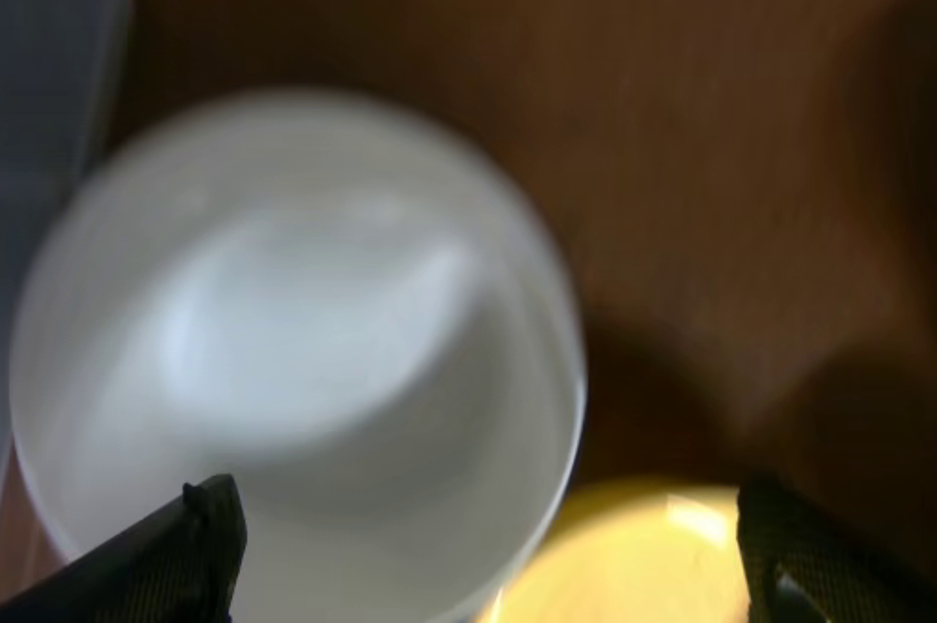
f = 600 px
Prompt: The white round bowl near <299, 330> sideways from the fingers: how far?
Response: Estimate: 5.1cm to the left.

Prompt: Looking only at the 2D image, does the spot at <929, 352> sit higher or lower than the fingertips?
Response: The spot at <929, 352> is higher in the 2D image.

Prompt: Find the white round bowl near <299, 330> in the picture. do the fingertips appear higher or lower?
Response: In the picture, the fingertips appear lower than the white round bowl near <299, 330>.

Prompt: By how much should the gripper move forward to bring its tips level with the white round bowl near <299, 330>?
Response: 7.9cm.

